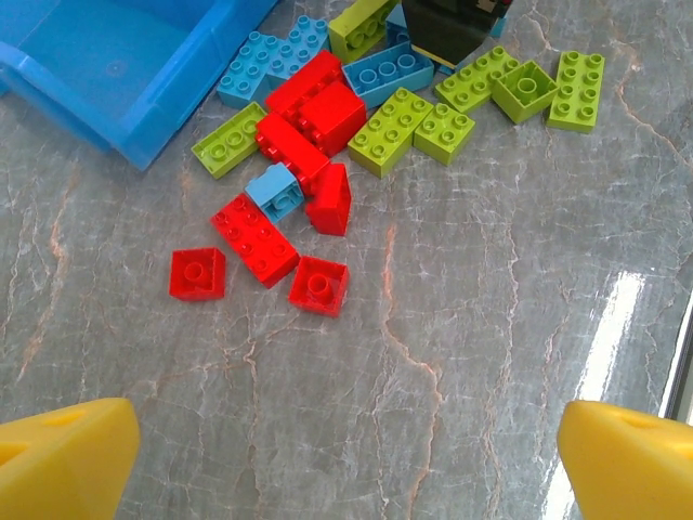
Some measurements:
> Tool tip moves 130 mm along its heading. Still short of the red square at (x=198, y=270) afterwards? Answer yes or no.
yes
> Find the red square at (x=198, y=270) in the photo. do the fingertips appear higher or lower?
lower
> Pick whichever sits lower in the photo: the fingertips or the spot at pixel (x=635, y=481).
the spot at pixel (x=635, y=481)
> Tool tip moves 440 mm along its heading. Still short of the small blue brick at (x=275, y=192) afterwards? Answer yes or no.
no
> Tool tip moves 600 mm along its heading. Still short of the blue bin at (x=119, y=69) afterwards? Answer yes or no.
no
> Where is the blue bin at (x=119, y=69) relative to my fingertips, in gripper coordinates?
left 20.7 cm, then up 6.1 cm, then forward 34.6 cm
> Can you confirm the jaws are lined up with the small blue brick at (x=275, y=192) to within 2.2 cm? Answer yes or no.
no
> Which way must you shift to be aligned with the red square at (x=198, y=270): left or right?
left
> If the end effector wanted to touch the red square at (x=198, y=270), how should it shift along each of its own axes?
left 10.3 cm, then down 6.2 cm, then forward 19.1 cm
